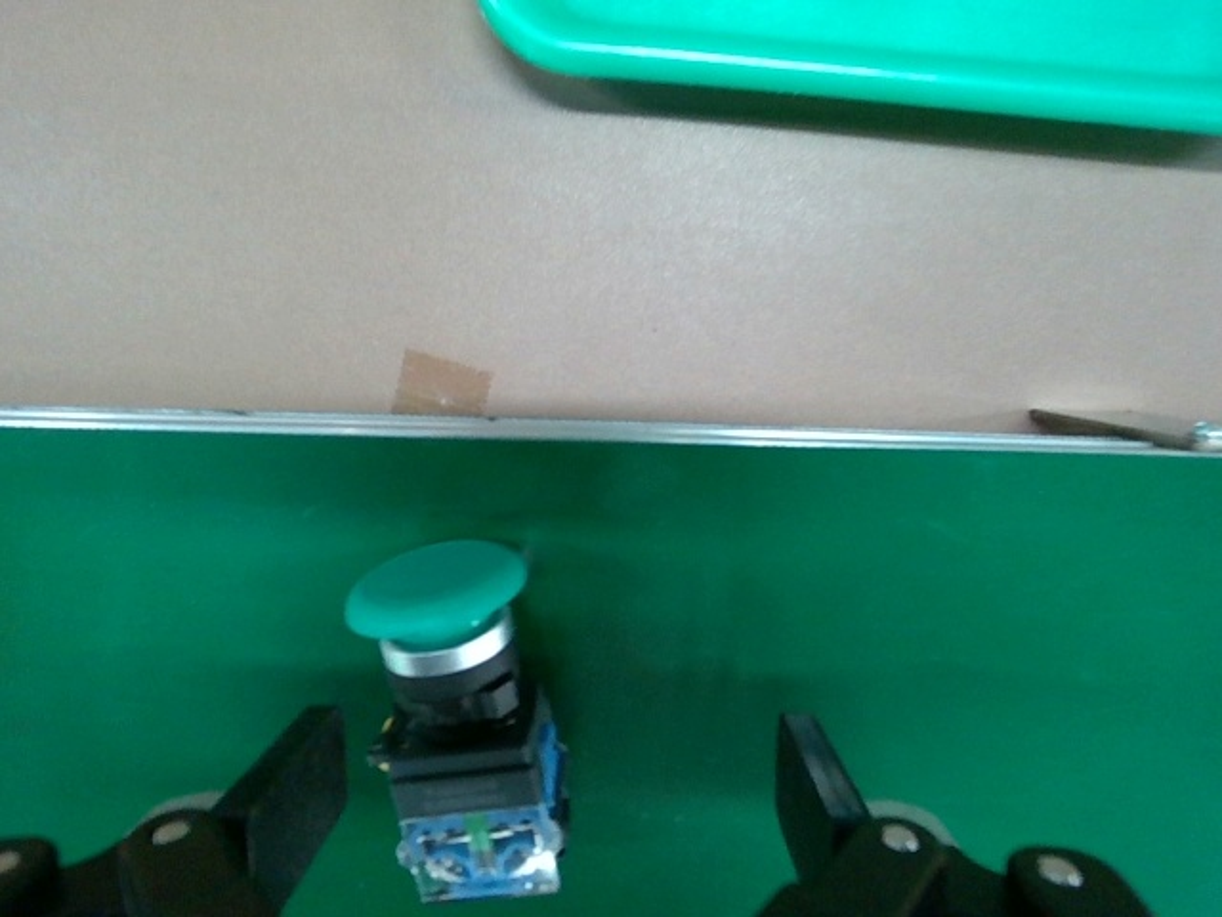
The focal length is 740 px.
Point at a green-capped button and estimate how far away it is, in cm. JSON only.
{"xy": [430, 600], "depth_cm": 16.1}
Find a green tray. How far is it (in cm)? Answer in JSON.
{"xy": [1114, 62], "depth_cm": 21.4}
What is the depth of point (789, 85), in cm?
19.6
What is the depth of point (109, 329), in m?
0.24
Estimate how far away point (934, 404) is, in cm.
23.5
